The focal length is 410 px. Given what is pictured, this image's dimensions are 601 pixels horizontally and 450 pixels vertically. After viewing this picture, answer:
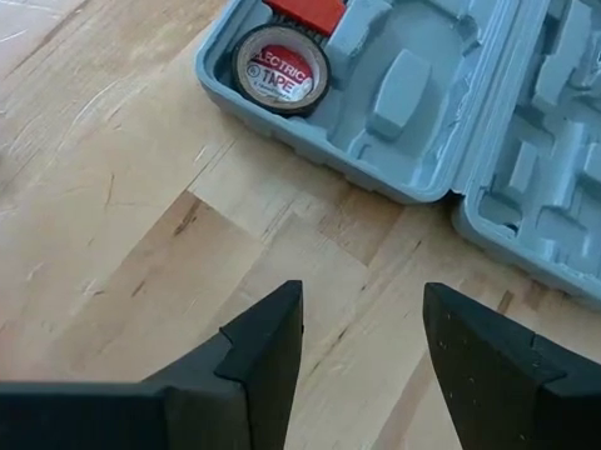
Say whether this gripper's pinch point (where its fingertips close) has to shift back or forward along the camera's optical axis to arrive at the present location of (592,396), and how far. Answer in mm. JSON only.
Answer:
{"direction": "back", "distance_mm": 63}

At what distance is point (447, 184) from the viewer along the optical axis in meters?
0.177

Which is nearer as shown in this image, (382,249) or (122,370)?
(122,370)

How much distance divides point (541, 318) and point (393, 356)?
82 millimetres

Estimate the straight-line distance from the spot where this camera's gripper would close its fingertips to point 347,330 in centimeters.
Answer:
7.4

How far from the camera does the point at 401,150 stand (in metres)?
0.196

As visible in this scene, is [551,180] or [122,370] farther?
[551,180]

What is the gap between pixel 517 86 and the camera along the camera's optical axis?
196 millimetres

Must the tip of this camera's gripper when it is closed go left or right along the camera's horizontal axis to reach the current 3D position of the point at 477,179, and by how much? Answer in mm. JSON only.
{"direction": "right", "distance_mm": 65}

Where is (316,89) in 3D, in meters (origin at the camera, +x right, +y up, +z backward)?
(0.007, 0.061, -0.181)

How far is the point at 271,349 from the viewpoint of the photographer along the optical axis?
0.071m

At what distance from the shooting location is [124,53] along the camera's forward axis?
18.8cm

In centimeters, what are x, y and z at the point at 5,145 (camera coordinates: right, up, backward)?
(-12.0, 3.2, -17.1)

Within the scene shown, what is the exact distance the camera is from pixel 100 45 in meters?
0.187

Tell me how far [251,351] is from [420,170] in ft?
0.497

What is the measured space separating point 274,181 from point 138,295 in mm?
75

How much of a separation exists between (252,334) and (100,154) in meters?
0.137

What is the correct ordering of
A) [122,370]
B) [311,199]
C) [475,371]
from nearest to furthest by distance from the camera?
[475,371]
[122,370]
[311,199]

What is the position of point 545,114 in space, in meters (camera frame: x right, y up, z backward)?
(0.132, 0.060, -0.210)

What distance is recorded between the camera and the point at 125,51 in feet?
0.619

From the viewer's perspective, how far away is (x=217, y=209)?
7.09 inches

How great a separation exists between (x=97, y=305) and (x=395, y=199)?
13.3 cm

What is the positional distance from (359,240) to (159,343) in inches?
3.77

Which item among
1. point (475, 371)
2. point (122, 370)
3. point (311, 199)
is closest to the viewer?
point (475, 371)

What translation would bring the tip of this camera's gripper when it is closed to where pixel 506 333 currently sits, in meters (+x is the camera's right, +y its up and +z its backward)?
(0.021, 0.000, 0.037)

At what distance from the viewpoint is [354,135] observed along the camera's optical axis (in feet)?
0.641
